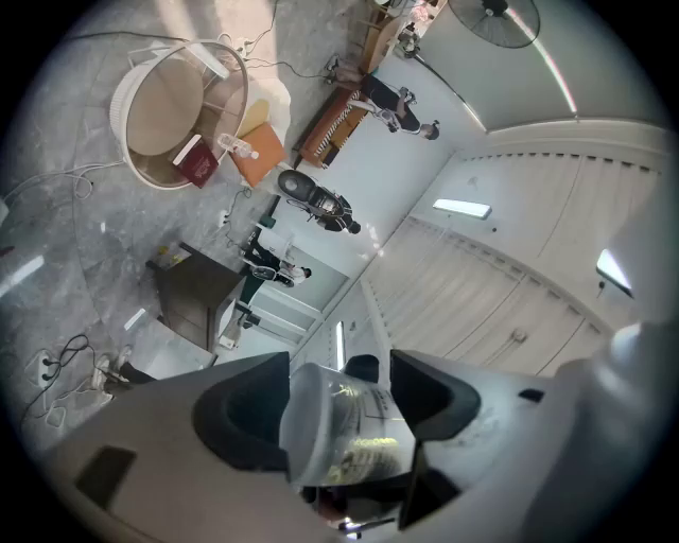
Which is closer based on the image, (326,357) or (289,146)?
(289,146)

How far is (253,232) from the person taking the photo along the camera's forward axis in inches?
119.88

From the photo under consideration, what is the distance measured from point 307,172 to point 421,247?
283.3 cm

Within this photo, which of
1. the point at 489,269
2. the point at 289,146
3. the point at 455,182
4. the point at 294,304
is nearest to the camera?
the point at 489,269

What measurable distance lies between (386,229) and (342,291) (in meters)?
2.042

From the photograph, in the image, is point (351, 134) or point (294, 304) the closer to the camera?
point (351, 134)

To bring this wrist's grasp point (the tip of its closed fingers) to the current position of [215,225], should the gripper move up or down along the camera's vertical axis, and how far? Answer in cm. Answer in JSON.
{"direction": "up", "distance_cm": 64.1}

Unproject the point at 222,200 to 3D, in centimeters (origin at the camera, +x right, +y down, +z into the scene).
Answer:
(-137.2, -82.9, 149.0)

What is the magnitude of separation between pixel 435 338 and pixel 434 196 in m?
3.090

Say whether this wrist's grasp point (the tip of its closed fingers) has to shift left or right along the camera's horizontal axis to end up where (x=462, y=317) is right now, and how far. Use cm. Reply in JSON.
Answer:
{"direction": "right", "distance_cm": 140.4}

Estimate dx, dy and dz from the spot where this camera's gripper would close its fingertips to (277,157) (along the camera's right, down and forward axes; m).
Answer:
(-0.613, -1.140, 1.137)

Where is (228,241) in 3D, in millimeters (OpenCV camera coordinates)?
(-1781, -502, 2182)

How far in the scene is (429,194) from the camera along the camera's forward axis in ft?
10.533

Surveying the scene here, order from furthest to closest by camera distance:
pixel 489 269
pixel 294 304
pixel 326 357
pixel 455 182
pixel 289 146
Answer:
pixel 294 304, pixel 326 357, pixel 455 182, pixel 289 146, pixel 489 269

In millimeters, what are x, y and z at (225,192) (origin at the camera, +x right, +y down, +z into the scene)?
(-1311, -910, 1452)

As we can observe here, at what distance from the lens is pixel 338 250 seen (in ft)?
12.751

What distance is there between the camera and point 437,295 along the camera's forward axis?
6.797 feet

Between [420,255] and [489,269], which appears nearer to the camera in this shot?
[489,269]

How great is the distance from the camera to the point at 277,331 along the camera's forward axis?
5.198 meters

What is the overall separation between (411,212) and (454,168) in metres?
1.591

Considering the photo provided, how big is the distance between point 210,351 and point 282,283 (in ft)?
6.783

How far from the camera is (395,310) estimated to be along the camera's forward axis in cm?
270.6

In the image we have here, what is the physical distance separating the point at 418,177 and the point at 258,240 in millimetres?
3879

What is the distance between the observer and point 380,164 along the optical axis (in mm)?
3057

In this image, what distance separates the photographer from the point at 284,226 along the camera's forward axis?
3511mm

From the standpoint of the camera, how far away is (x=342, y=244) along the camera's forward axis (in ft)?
12.551

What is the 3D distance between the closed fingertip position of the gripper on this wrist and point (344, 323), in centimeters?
391.9
